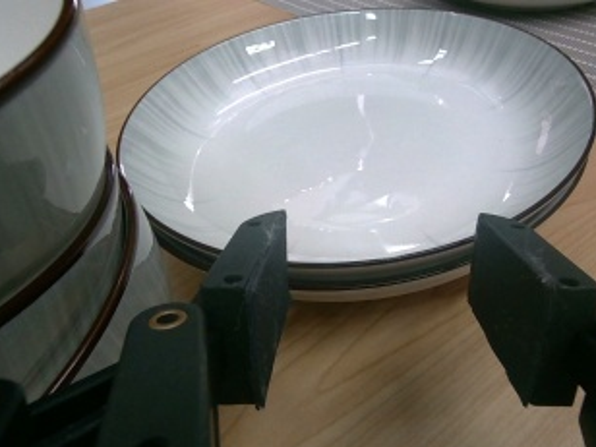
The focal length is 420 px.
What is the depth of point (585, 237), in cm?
15.4
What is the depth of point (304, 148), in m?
0.194
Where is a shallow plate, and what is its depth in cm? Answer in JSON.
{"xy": [391, 120], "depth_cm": 20.3}
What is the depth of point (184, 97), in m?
0.196
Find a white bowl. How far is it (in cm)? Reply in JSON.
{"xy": [18, 130], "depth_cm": 4.9}
